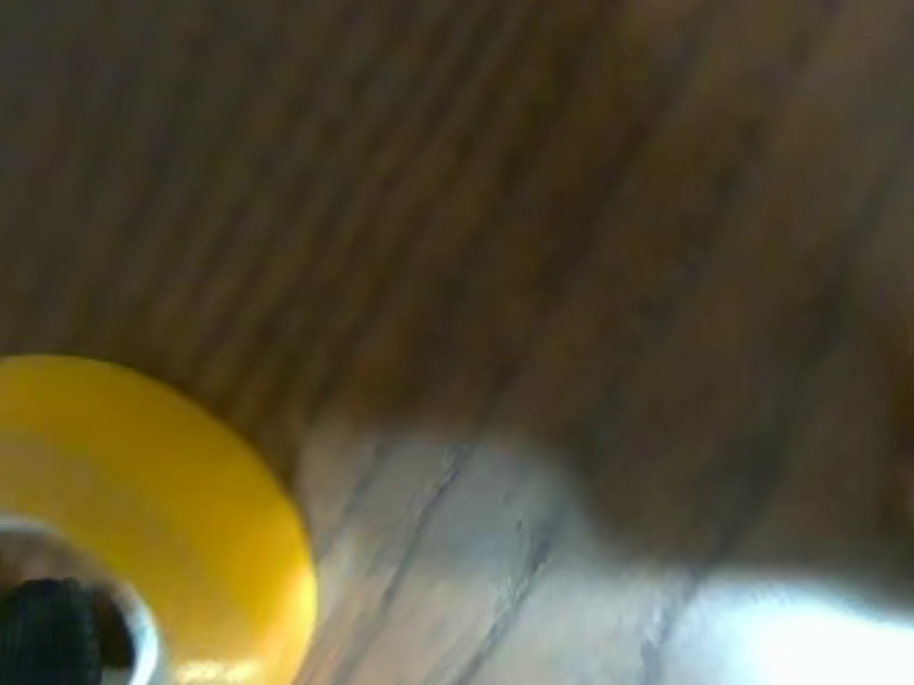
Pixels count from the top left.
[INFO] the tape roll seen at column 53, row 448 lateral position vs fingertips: left: 4 centimeters
